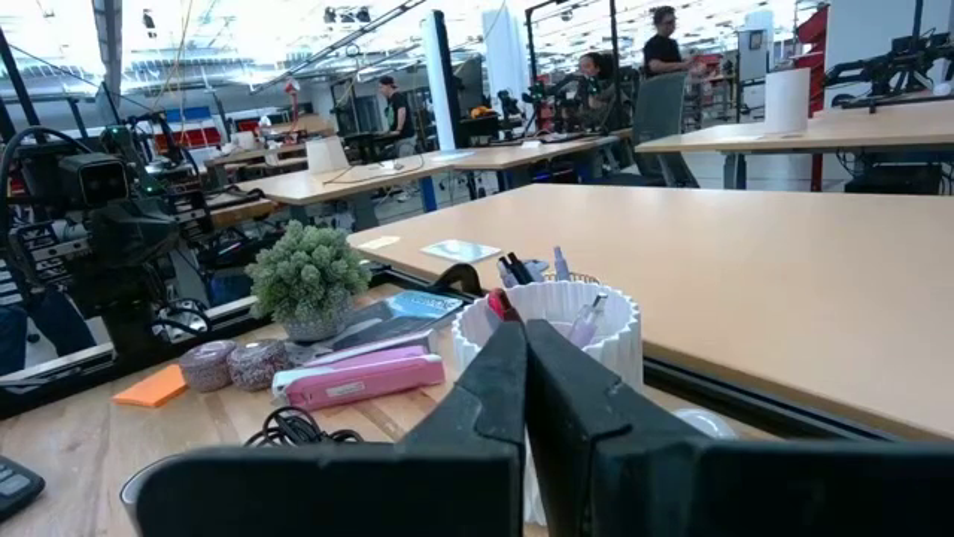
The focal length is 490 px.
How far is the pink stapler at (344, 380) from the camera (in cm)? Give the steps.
Real size: about 16.2 cm
Endpoints: (275, 395), (440, 360)
Apparent size = sqrt((440 - 275)^2 + (395 - 360)^2) = 169 px
Depth = focal length * real size / apparent size = 490 * 16.2 / 169 = 47.0 cm
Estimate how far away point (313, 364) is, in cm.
50.3
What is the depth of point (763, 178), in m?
2.858
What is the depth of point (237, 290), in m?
2.762
